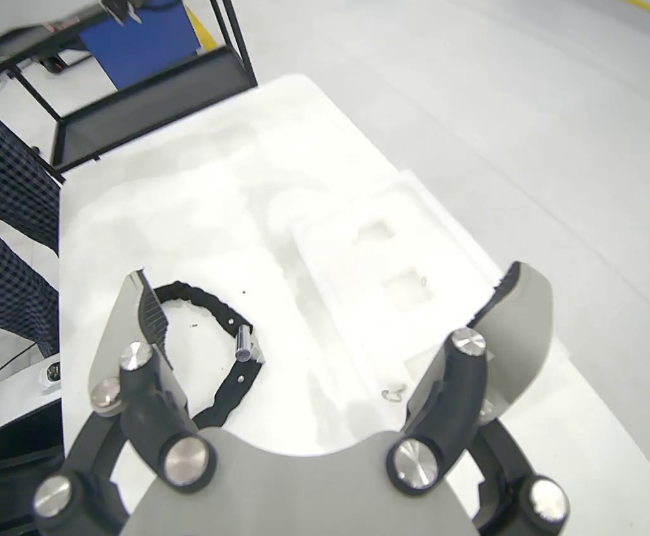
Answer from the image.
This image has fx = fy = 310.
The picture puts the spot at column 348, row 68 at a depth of 1.64 metres.
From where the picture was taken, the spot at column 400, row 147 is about 1.33 metres away.
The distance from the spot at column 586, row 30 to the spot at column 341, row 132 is 2.11 metres.
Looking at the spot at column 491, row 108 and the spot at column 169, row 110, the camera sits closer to the spot at column 169, row 110.
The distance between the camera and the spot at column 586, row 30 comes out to 1.56 metres.
